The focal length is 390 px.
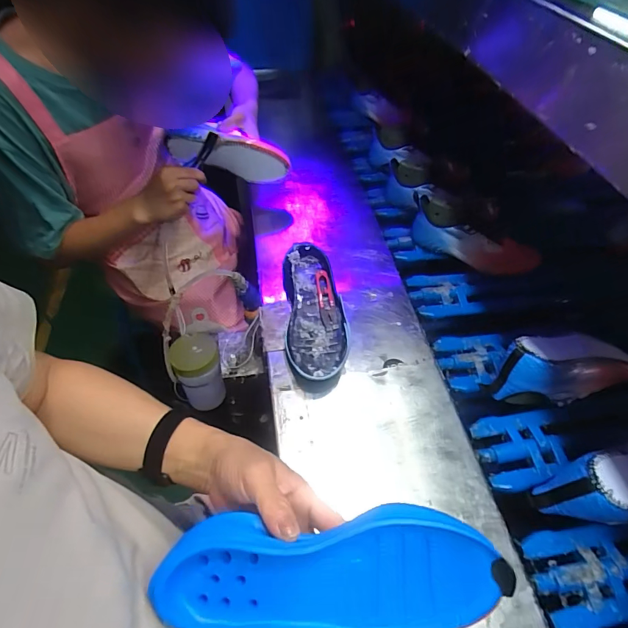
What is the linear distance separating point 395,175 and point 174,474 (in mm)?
715

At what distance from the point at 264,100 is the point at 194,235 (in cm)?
57.5

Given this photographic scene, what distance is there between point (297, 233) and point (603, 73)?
19.75 inches

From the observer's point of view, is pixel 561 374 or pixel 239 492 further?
pixel 561 374

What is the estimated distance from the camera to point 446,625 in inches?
11.28

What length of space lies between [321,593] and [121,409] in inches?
9.85

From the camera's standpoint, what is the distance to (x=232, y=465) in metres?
0.343

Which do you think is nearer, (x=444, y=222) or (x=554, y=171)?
(x=444, y=222)

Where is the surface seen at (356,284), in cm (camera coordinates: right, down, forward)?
(7.3, -5.1, 66.8)

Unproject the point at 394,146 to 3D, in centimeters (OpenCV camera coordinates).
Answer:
(19.0, -39.7, 92.4)

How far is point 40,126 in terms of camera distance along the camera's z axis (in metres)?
0.606

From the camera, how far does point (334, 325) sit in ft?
1.929

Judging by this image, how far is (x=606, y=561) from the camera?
0.441 metres

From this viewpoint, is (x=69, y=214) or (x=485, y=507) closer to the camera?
(x=485, y=507)

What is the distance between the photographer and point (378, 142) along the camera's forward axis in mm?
970

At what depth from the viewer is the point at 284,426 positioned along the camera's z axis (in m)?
0.497

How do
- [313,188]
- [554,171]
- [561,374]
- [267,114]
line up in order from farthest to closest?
1. [267,114]
2. [554,171]
3. [313,188]
4. [561,374]

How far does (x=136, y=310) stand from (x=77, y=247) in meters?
0.208

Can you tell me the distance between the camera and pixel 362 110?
1133 millimetres

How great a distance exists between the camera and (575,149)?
1.130ft

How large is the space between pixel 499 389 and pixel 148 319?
739mm

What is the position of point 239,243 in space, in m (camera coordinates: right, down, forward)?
(-0.191, -0.180, 0.994)

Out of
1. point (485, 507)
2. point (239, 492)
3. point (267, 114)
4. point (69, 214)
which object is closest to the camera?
point (239, 492)
